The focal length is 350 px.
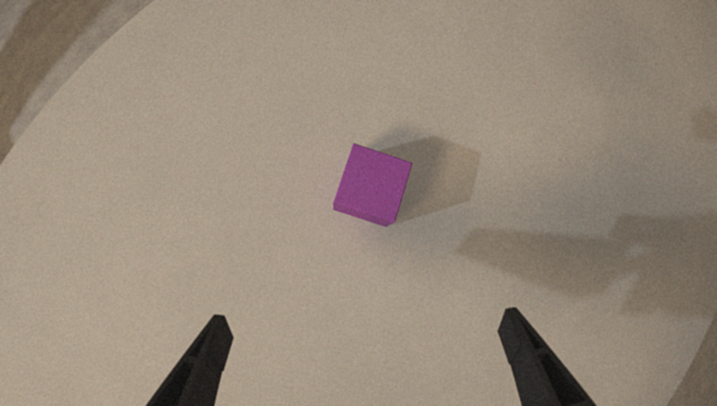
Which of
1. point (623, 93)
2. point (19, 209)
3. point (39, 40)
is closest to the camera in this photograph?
point (19, 209)

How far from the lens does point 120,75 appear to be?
17.8 cm

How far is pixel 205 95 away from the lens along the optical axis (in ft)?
0.593

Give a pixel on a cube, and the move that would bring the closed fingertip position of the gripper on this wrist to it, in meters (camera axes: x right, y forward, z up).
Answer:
(372,185), offset (0.004, 0.047, 0.047)

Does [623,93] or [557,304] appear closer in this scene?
[557,304]

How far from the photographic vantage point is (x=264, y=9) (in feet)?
0.628

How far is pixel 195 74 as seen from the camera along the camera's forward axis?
182 mm

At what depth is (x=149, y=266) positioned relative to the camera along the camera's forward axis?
0.165 meters

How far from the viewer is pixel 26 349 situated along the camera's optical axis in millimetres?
146

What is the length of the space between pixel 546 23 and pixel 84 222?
33.6cm

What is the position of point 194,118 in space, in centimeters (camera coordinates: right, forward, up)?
(-9.2, 17.8, 4.7)

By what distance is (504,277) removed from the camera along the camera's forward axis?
0.588 feet

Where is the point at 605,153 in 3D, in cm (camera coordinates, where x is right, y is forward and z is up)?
(16.9, 19.7, 3.4)

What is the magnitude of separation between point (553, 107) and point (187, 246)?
0.234 metres

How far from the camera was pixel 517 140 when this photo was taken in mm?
192

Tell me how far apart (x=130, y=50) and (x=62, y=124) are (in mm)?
68

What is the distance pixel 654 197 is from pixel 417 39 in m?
0.209

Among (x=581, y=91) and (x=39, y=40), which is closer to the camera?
(x=581, y=91)
